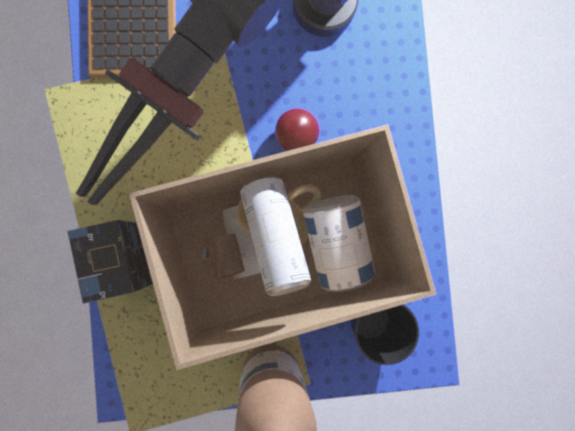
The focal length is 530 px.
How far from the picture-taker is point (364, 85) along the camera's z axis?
2.703 feet

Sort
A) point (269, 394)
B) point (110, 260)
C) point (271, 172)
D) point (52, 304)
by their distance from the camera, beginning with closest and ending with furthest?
point (269, 394) < point (110, 260) < point (271, 172) < point (52, 304)

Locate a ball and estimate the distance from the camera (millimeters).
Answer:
[297, 129], 748 millimeters

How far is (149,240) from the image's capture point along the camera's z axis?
59.0cm

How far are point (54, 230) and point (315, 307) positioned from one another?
1.292 m

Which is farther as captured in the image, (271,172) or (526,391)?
(526,391)

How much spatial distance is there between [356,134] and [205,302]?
1.176ft

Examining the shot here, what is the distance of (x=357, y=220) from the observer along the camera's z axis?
25.74 inches

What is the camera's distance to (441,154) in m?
1.798

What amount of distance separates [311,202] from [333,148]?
10.3cm

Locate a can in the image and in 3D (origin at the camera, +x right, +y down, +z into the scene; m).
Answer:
[274, 235], at (-0.014, 0.023, 0.593)

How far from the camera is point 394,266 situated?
0.725 metres

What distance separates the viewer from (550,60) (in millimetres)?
1835

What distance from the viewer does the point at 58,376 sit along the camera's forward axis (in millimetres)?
1692

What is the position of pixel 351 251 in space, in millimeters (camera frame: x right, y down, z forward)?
(80, 44, 651)

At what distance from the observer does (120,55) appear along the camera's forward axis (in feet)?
2.586

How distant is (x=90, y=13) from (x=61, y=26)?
110.5 centimetres

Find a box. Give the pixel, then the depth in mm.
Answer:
[109,260], 632 mm

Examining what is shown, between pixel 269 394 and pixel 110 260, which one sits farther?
pixel 110 260

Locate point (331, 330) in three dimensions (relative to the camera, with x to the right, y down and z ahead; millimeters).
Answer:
(68, 175, 804)

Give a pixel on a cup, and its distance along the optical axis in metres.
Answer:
(387,335), 0.789 metres
